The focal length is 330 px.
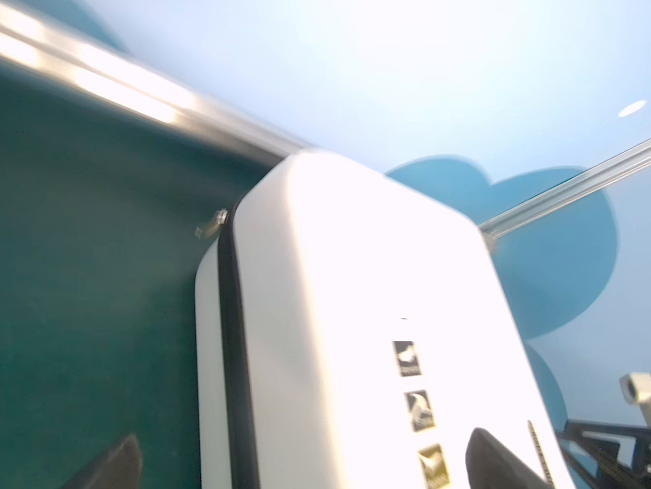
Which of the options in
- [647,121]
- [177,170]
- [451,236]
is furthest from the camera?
[647,121]

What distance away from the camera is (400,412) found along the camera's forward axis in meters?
0.19

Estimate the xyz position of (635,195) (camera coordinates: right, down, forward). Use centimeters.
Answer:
(59.5, -9.0, 66.4)

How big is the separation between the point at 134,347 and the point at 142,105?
0.740 feet

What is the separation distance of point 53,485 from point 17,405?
2.29 inches

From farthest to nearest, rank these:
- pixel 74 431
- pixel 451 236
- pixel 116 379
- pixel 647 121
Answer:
pixel 647 121 → pixel 451 236 → pixel 116 379 → pixel 74 431

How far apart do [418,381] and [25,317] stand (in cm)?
29.1

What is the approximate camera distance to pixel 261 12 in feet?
1.03

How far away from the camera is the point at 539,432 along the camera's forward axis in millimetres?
283

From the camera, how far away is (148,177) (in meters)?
0.34

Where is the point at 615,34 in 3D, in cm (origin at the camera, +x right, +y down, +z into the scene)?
(36.5, -24.9, 43.2)

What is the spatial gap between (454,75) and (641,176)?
505 millimetres

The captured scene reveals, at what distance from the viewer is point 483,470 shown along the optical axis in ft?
0.28

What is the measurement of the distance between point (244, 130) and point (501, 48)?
32.7 centimetres

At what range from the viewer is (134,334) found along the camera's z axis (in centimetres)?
28.3

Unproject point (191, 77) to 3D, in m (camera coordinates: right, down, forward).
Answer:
(-0.154, -0.177, 0.358)

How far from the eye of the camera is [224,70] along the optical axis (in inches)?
14.15

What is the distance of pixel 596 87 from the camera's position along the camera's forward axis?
0.51 meters

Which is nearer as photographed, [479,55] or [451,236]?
[451,236]

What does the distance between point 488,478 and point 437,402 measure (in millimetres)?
136

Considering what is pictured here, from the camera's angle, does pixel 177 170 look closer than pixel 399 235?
No

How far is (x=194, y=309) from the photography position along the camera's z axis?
1.073ft

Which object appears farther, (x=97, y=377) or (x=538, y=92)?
(x=538, y=92)
